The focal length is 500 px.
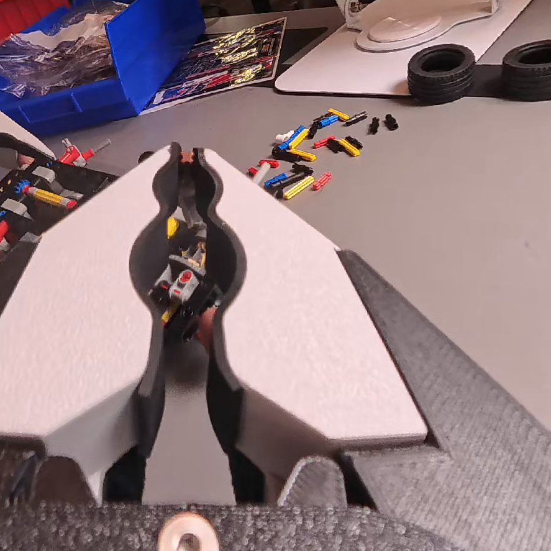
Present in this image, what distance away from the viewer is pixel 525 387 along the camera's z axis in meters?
0.206

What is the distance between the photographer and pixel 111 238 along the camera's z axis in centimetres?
9.3

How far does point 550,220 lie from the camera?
0.855 ft

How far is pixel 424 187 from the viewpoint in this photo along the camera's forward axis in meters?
0.300

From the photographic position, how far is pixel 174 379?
0.245 m

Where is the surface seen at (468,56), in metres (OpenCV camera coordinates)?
(0.128, -0.153, 0.350)

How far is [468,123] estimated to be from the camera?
13.21 inches

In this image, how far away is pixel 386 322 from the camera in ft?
0.282

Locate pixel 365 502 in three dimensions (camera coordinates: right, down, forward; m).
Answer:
(0.009, 0.026, 0.066)

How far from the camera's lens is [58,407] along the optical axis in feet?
0.217

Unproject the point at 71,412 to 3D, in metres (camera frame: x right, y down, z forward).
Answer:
(-0.027, 0.018, 0.066)

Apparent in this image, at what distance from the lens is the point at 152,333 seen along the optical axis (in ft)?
0.254
